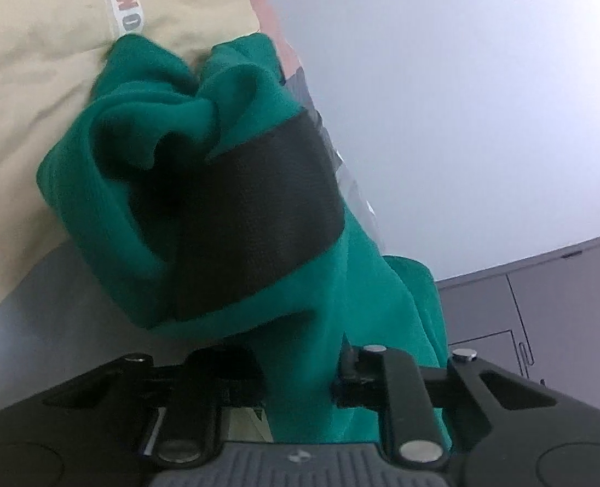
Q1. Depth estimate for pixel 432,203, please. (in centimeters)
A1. 177.6 cm

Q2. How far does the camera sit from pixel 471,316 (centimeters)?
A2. 188.0 cm

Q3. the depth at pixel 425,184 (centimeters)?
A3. 171.5 cm

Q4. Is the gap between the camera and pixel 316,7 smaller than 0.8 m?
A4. No

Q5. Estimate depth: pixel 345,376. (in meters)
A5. 0.101 m

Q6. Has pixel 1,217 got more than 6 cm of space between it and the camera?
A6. Yes

